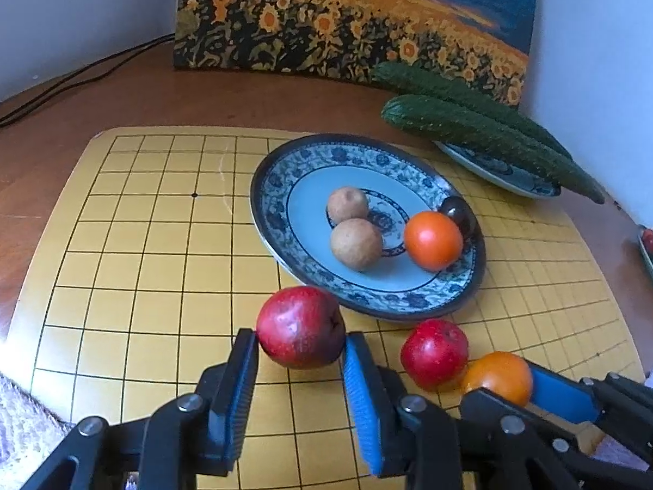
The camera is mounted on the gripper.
I'm about to grab the dark red apple. How wide is it? Roughly is fine. Spell it out.
=> three centimetres
Distance of the dark red apple located at column 301, row 325 relative to the yellow grid mat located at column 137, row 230? Roughly is fine. Spell it out.
=> eleven centimetres
The blue-patterned plate — depth? Roughly is fine. Spell it out.
=> eighteen centimetres
